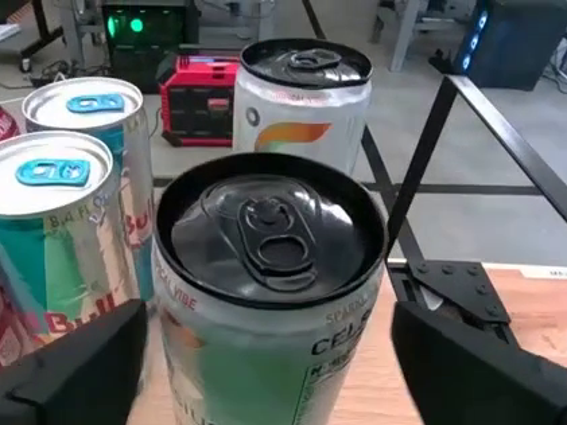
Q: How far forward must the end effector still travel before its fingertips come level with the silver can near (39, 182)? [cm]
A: 5 centimetres
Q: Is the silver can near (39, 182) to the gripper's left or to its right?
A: left
